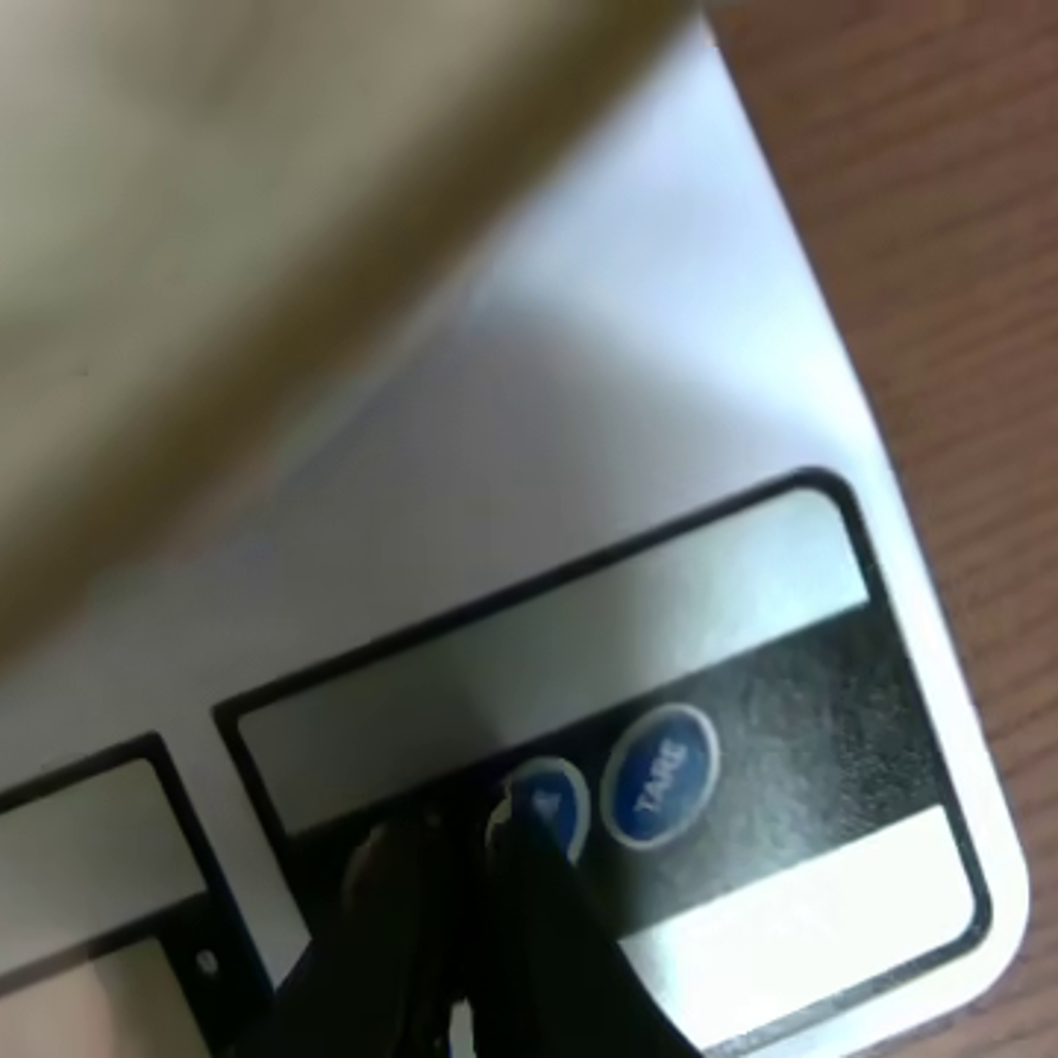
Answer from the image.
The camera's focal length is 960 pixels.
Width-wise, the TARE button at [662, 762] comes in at one centimetre.
